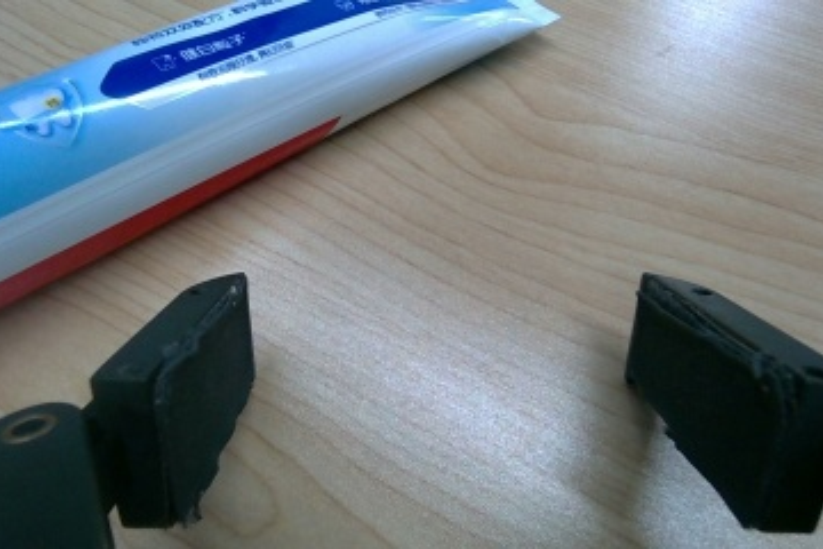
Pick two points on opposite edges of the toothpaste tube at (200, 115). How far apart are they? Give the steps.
Physical span ~ 3.7 cm
Endpoints: (159, 31), (234, 183)
Span in pixels = sqrt((234 - 159)**2 + (183 - 31)**2) = 169 px
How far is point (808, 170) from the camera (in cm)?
13.0
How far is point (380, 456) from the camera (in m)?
0.10
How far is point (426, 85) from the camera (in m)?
0.15
